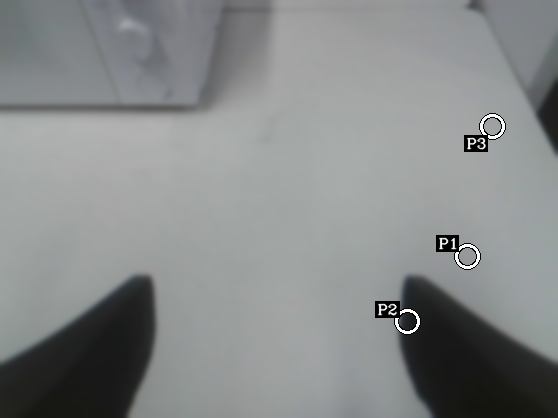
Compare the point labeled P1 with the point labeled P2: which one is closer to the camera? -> Of the point labeled P1 and the point labeled P2, nearest the camera position is the point labeled P2.
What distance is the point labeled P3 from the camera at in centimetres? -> The point labeled P3 has a depth from the camera of 50.0cm.
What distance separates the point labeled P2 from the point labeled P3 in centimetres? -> The actual distance between the point labeled P2 and the point labeled P3 is close to 45.0cm.
